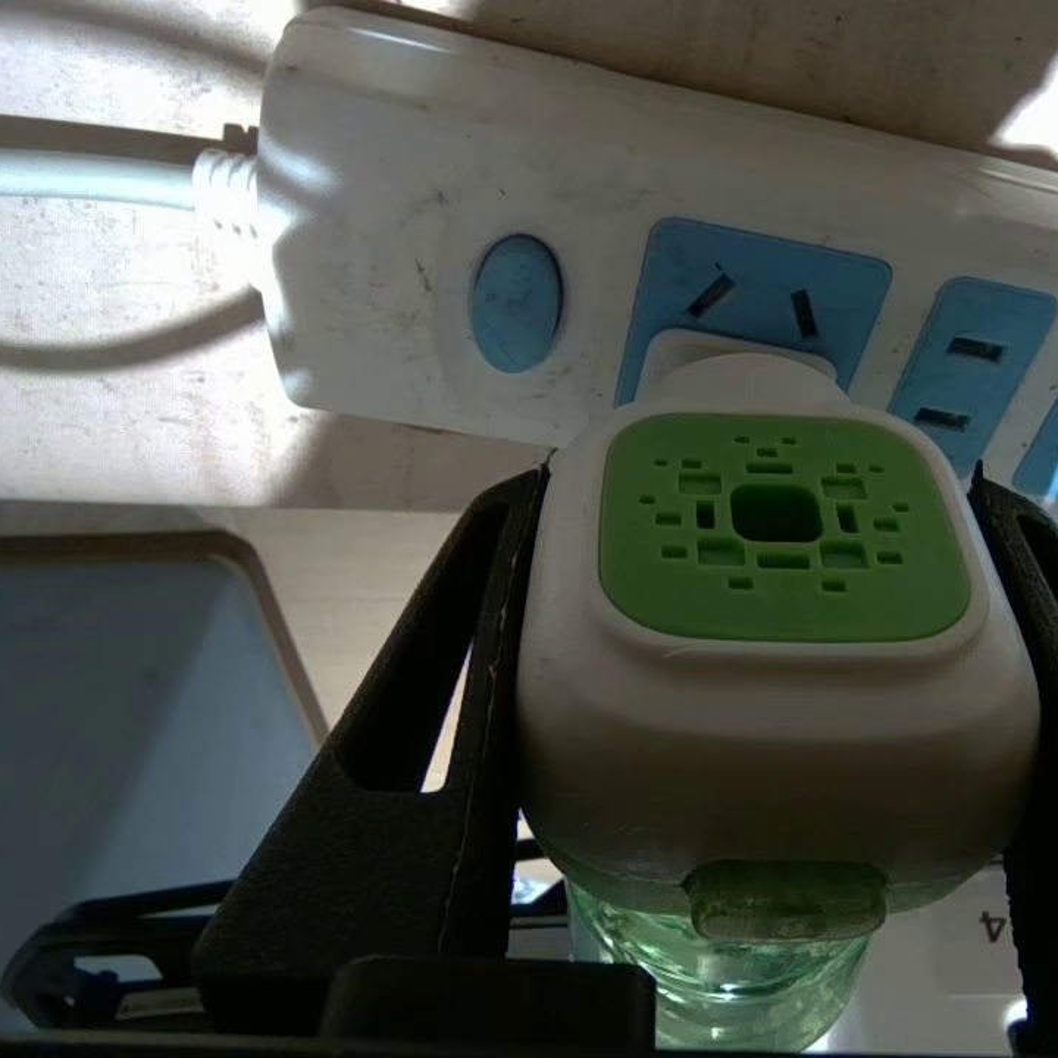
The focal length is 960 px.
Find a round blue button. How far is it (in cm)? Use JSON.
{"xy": [515, 303], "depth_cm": 13.7}
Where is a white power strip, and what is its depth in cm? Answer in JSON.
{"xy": [409, 177], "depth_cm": 12.5}
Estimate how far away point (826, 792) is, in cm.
7.7
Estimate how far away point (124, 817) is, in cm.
97.1
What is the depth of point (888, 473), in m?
0.093
